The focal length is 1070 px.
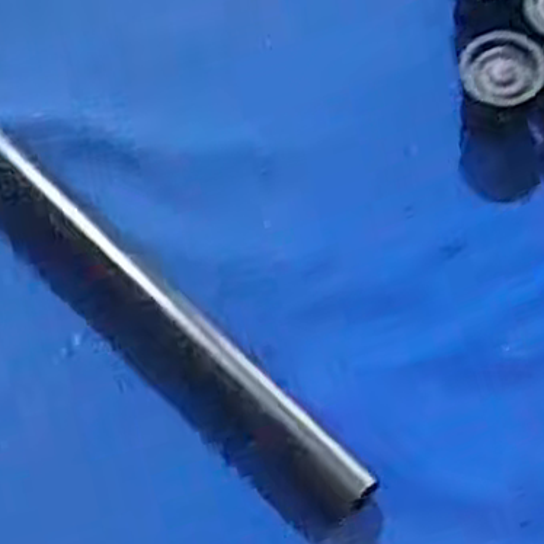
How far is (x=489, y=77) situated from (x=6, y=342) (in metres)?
0.227

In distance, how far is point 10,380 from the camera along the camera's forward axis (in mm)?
441

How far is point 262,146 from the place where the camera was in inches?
19.72

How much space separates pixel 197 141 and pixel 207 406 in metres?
0.143

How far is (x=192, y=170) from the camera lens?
1.648 ft

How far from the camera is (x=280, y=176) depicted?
0.495 meters

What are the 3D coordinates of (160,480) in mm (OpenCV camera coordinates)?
(-43, 82, 418)

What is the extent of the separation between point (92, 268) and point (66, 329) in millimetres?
28

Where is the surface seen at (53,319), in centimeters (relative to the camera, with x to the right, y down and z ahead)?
(-9.0, 2.0, 44.8)

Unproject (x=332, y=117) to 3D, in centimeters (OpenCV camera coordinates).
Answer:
(2.8, -7.0, 49.7)

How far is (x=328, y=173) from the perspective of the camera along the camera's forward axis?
49.3 centimetres

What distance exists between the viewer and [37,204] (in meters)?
0.454

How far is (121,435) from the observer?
427 millimetres

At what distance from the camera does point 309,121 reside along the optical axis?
0.501 meters

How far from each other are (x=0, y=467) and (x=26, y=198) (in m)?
0.111

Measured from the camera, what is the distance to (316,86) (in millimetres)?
503

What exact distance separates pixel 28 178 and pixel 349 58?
154 mm
